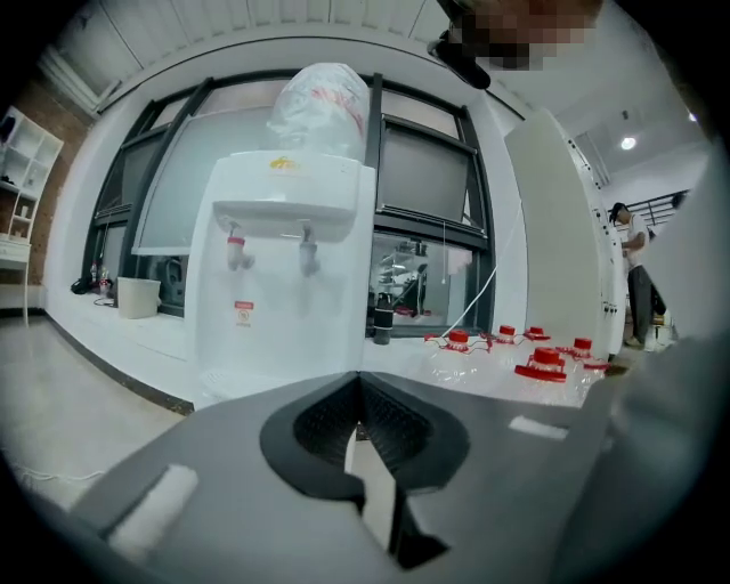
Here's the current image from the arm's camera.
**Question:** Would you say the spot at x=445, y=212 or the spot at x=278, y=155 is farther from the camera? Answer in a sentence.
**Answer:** I think the spot at x=445, y=212.

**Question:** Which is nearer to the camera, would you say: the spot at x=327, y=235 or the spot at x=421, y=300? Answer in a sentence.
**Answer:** That would be the spot at x=327, y=235.

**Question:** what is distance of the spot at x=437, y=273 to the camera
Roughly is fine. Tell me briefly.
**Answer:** Depth: 1.32 m.

